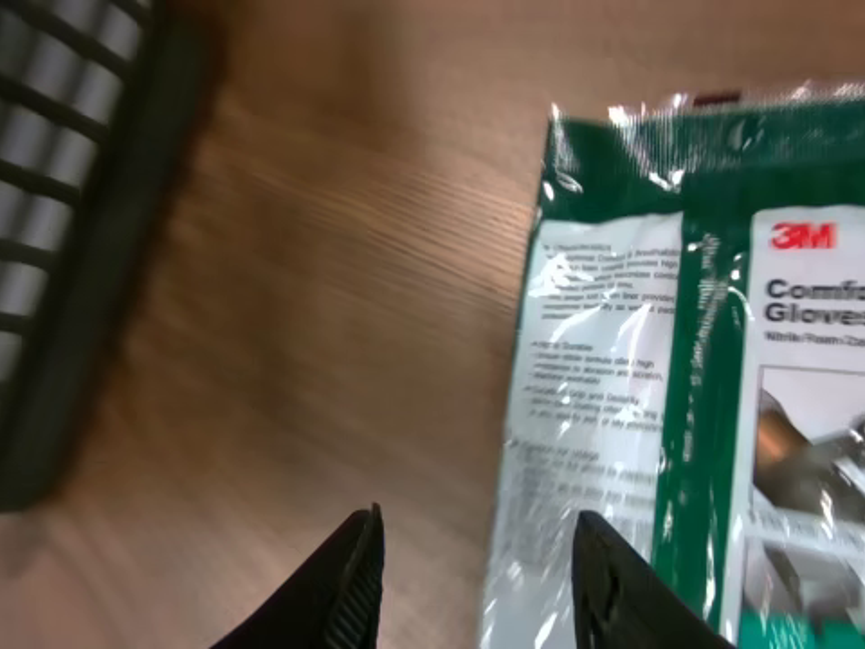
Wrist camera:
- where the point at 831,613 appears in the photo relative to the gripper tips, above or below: below
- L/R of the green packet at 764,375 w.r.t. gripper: right
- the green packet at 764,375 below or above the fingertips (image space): above
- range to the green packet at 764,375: 17.0 centimetres
